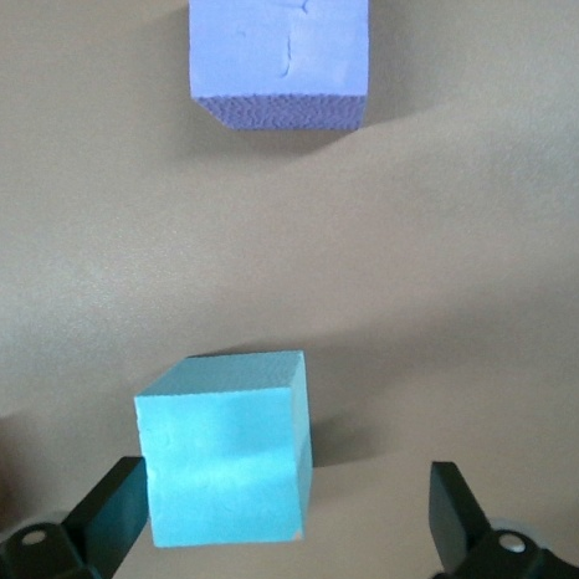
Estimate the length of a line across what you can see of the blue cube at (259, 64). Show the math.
Actual size ≈ 5.8 cm
Edge pixels: (190, 64), (368, 64)
Apparent size = 368 − 190 = 178 px
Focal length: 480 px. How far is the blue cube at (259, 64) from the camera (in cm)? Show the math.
Distance from the camera = focal length × actual size / apparent size = 480 × 5.8 / 178 = 15.6 cm
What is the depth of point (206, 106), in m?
0.17
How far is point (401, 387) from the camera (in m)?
0.23
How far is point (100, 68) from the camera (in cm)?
21.4
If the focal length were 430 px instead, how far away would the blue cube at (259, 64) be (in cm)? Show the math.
Distance from the camera = focal length × actual size / apparent size = 430 × 5.8 / 178 = 14.0 cm
